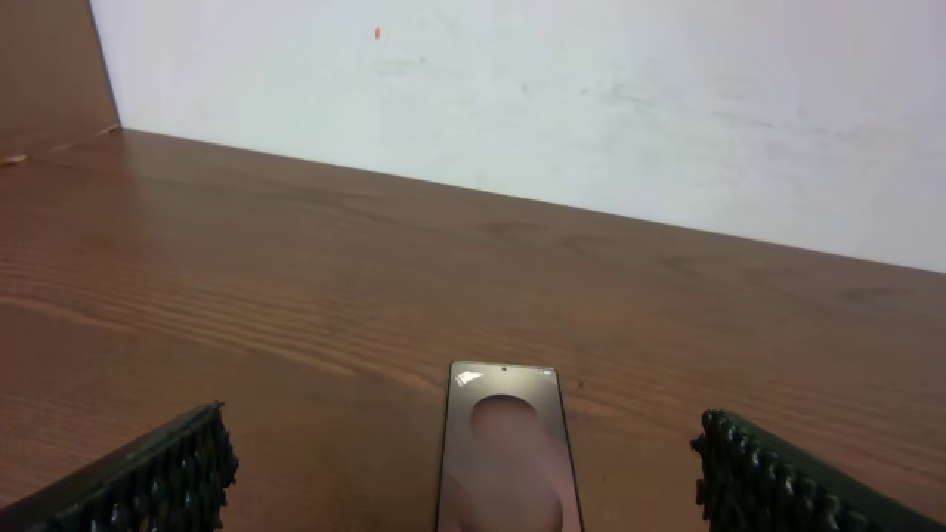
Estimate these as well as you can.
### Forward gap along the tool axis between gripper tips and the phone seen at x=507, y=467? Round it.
13 cm

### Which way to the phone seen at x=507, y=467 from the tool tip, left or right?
right

